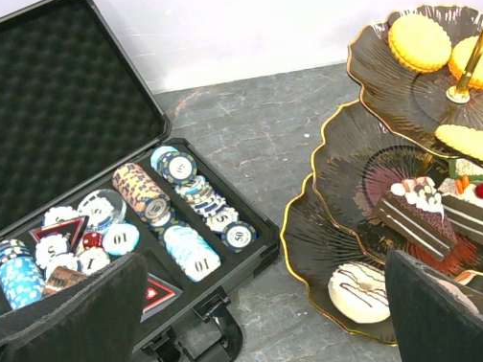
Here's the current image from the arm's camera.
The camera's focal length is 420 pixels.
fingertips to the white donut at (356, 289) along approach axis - 12.0 centimetres
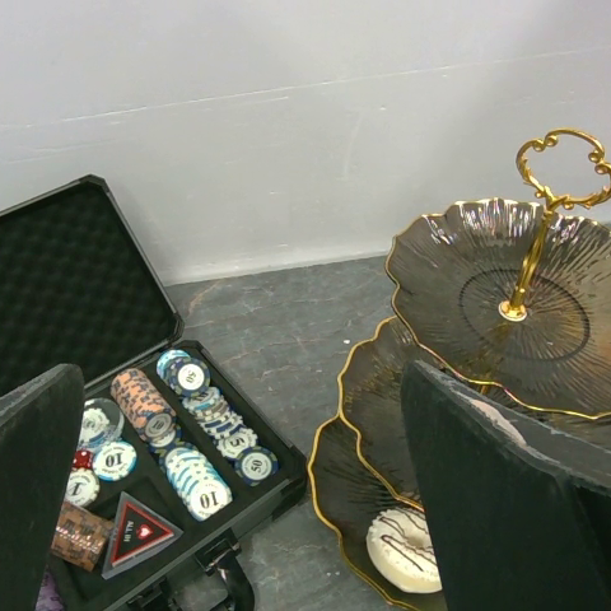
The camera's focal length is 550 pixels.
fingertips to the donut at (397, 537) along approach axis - 5.1 centimetres
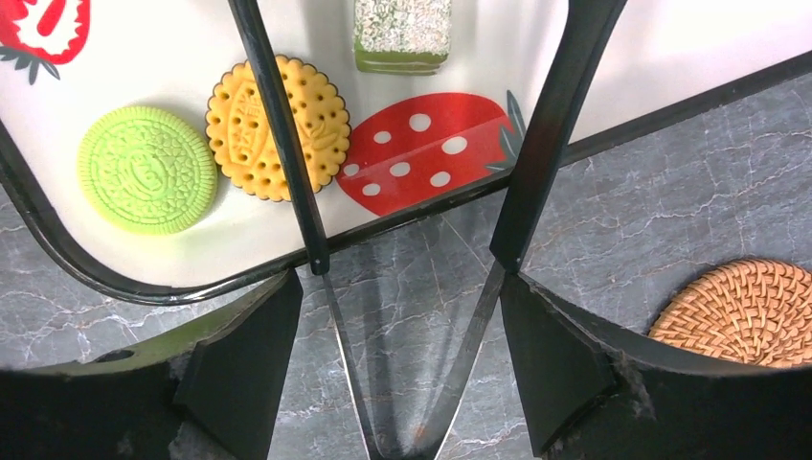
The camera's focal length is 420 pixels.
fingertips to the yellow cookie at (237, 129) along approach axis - 3.4 centimetres
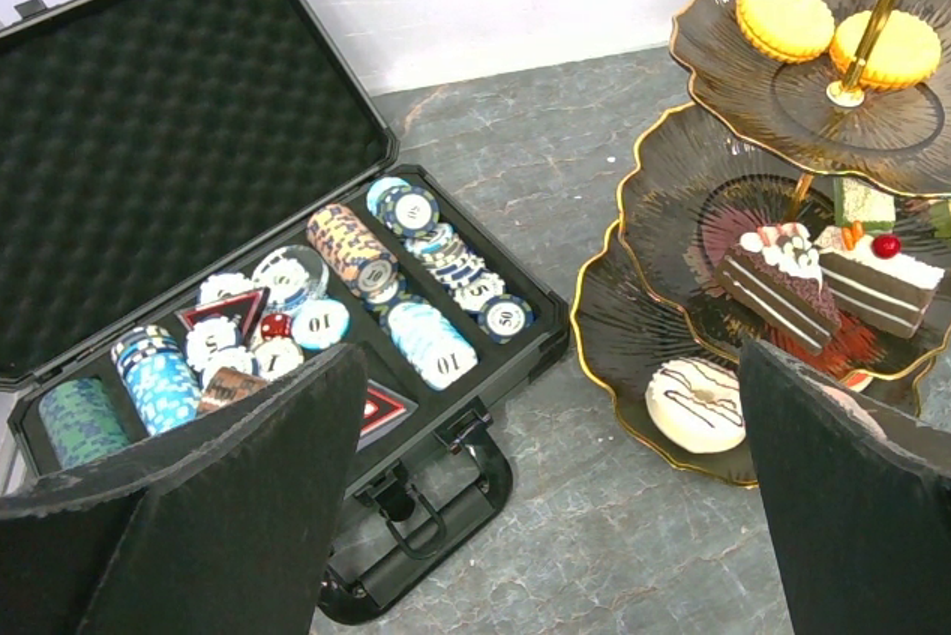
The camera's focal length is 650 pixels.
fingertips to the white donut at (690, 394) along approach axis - 12.5 centimetres
